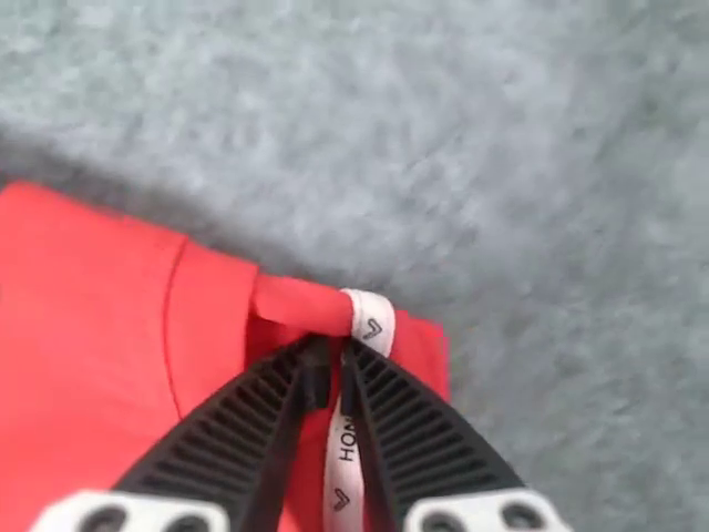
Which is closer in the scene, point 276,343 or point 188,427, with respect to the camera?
point 188,427

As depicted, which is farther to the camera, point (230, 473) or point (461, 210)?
point (461, 210)

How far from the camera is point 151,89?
0.357 ft

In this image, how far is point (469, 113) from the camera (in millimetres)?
113

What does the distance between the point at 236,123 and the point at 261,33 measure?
0.02 meters

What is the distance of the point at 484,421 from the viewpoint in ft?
0.42

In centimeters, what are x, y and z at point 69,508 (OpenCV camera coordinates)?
(-4.2, 3.4, 7.0)

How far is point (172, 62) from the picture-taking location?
10.8 cm

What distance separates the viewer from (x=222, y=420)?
0.10 metres

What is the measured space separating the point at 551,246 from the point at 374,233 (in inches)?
1.67

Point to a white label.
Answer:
(367, 319)

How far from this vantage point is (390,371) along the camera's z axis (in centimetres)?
10.8

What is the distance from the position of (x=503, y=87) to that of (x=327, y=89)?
0.04 m

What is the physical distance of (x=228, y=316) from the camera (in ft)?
0.33

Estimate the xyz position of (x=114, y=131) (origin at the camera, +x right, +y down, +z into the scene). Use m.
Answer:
(-0.055, -0.030, 0.110)

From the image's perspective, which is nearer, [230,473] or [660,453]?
[230,473]

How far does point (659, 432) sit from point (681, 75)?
3.49 inches

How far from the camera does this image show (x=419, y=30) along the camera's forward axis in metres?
0.11
